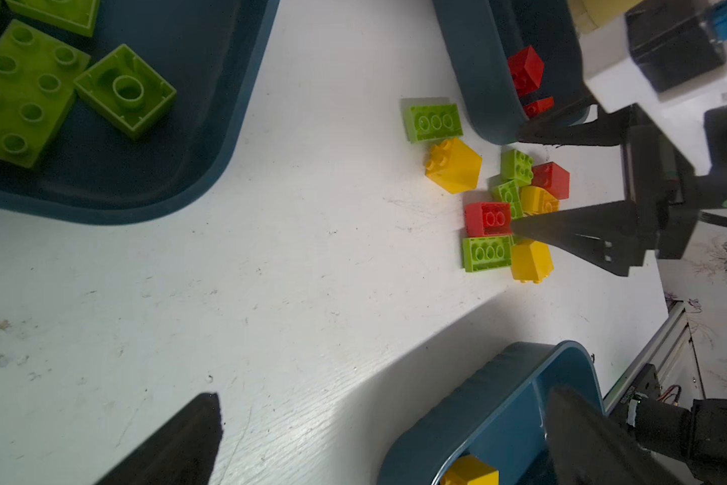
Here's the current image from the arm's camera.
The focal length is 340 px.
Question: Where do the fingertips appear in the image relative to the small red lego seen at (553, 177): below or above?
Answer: Below.

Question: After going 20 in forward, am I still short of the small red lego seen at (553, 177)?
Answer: No.

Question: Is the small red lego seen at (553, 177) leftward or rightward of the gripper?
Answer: Right.

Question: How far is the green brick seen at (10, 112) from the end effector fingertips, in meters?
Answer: Approximately 0.215 m.

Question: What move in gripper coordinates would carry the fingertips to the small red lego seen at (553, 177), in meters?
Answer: 0.201 m right; 0.053 m down; 0.313 m forward.

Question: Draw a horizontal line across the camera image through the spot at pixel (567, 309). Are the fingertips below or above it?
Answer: Below.

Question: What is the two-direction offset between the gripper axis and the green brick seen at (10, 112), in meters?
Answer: 0.178 m left; 0.057 m up.

